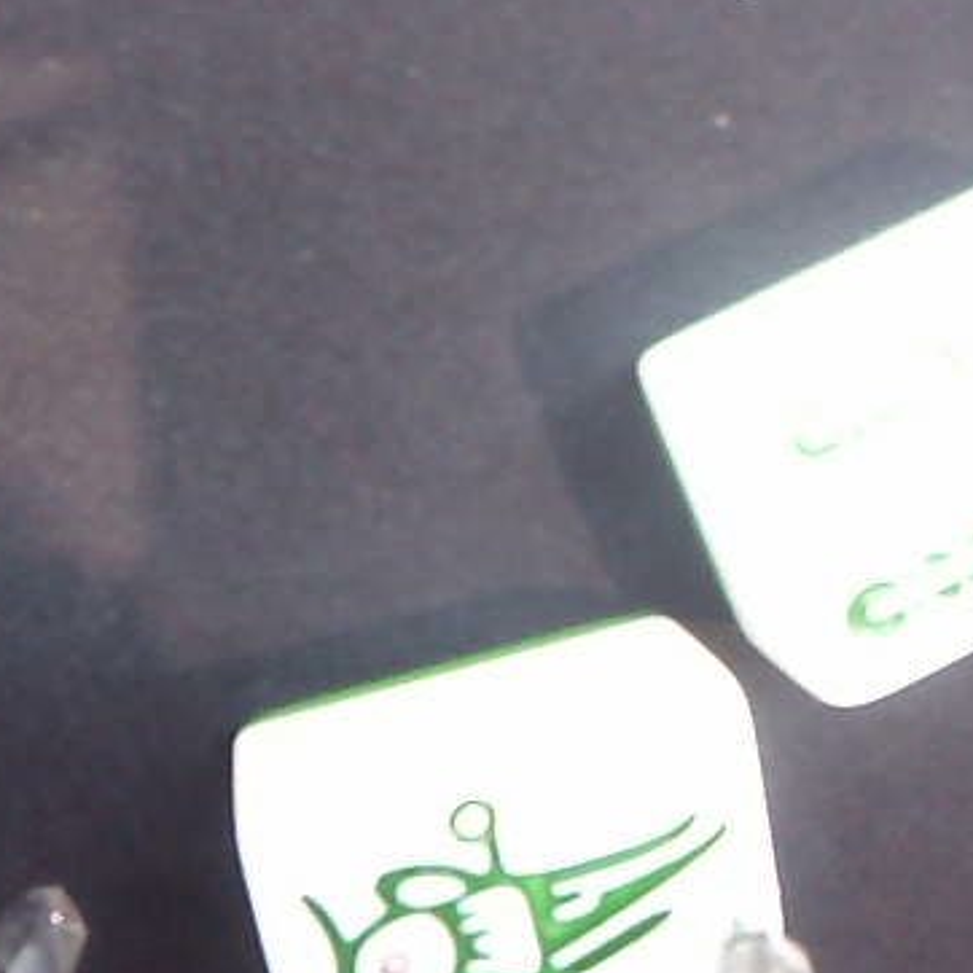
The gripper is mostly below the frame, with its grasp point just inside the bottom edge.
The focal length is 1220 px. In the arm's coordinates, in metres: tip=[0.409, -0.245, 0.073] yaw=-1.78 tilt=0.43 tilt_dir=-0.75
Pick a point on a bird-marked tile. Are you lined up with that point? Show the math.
Bird-marked tile: pixel (506, 893)
Where the gripper would land: (373, 922)
Error right in the image: about 0.011 m
Error up in the image: about 0.001 m
Image right, in the arm's axes = (cos(yaw), sin(yaw)) = (cos(-1.78), sin(-1.78)) = (-0.208, -0.978)
Image up, in the arm's axes = (-sin(yaw), cos(yaw)) = (0.978, -0.208)
Move = error right * image right + error up * image up = 0.011 * (-0.208, -0.978) + 0.001 * (0.978, -0.208) = (-0.001, -0.011) m
Goal = tip + move = (0.409, -0.245) + (-0.001, -0.011) = (0.408, -0.256) m
Length of the move = sqrt((-0.001)^2 + (-0.011)^2) = 0.011 m
Lined up (within 0.02 m)? 0.011 < 0.02, so yes
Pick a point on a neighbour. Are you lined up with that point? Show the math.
Neighbour: pixel (947, 423)
Where the gripper would land: (373, 922)
Error right in the image: about 0.046 m
Error up in the image: about 0.042 m
Image right, in the arm's axes = (cos(yaw), sin(yaw)) = (cos(-1.78), sin(-1.78)) = (-0.208, -0.978)
Image up, in the arm's axes = (-sin(yaw), cos(yaw)) = (0.978, -0.208)
Move = error right * image right + error up * image up = 0.046 * (-0.208, -0.978) + 0.042 * (0.978, -0.208) = (0.032, -0.054) m
Goal = tip + move = (0.409, -0.245) + (0.032, -0.054) = (0.441, -0.299) m
Length of the move = sqrt(0.032^2 + (-0.054)^2) = 0.063 m
Lined up (within 0.02 m)? 0.063 >= 0.02, so no
